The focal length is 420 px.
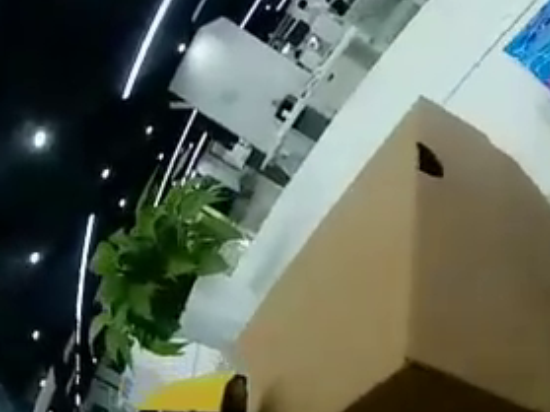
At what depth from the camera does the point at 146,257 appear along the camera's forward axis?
0.715 meters

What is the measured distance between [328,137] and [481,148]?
85.5 centimetres

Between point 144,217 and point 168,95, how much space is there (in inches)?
223.70

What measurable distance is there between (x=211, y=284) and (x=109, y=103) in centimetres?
433.0

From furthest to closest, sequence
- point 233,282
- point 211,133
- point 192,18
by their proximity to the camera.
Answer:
point 211,133, point 192,18, point 233,282

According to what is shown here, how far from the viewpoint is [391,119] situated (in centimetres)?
56.8

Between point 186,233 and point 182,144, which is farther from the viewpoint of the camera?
point 182,144

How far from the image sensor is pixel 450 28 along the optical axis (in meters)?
0.550

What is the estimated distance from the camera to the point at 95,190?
5408mm

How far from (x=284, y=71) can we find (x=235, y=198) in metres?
1.959

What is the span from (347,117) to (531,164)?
711 mm

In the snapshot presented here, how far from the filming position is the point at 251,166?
245.97 inches

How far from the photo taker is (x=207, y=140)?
20.582 ft

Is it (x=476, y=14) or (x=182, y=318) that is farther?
(x=182, y=318)

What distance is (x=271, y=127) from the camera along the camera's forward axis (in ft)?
19.207

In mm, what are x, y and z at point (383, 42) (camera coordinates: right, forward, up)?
(764, 2946, 1260)

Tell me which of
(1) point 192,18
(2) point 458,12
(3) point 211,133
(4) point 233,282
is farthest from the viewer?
(3) point 211,133

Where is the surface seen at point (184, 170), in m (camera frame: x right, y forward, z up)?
(-1.466, 6.469, 0.529)

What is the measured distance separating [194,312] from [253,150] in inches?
217.67

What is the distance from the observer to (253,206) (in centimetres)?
613.1

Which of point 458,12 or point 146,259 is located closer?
point 458,12

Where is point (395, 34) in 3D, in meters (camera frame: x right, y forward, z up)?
(0.841, 2.888, 1.314)

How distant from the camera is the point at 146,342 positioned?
0.771 metres
